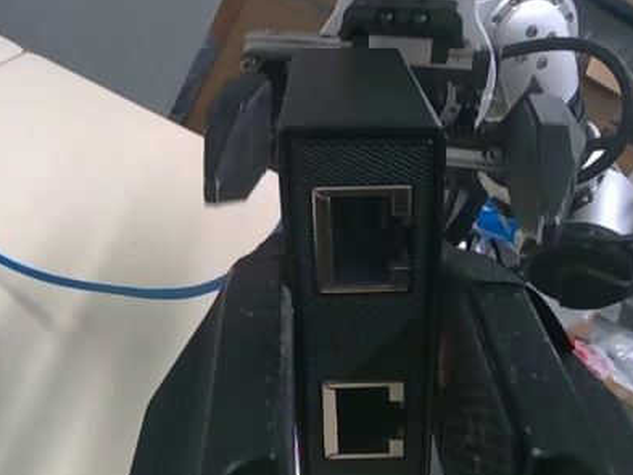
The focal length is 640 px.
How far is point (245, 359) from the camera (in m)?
0.067
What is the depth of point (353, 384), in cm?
8.7
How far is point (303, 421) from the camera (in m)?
0.087
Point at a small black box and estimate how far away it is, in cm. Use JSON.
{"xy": [359, 126], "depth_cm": 7.7}
